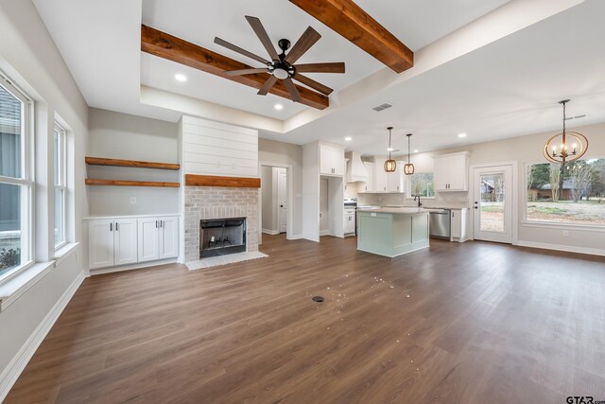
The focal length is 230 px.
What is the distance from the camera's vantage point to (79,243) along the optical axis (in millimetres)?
3174

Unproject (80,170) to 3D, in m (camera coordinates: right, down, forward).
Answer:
(-3.31, -0.47, 3.39)

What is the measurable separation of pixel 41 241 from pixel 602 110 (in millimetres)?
8262

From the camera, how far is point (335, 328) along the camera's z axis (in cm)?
212

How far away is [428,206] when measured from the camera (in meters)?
7.34

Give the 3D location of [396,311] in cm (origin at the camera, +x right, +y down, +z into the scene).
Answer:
(101, 117, 243)

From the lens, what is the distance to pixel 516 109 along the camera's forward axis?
4.05 meters

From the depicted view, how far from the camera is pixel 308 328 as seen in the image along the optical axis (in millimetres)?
2115

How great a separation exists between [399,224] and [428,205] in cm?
342

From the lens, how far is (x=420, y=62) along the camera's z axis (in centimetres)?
287

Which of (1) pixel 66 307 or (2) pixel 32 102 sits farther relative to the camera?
(1) pixel 66 307

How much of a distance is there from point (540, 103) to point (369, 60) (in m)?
3.19

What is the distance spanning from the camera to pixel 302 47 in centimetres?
227

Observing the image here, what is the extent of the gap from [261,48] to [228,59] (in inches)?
19.9

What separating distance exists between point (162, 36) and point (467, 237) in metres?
7.98

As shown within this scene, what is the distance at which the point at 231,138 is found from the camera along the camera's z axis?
186 inches

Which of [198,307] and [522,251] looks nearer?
[198,307]

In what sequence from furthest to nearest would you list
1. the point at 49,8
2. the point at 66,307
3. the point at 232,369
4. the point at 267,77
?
the point at 267,77
the point at 66,307
the point at 49,8
the point at 232,369

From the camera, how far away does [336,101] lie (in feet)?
13.5

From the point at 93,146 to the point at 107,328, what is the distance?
3295 millimetres

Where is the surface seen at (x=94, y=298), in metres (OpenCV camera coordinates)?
(-2.49, 1.15, 2.71)

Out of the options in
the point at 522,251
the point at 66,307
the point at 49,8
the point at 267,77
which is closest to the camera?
the point at 49,8

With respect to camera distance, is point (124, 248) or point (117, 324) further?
point (124, 248)
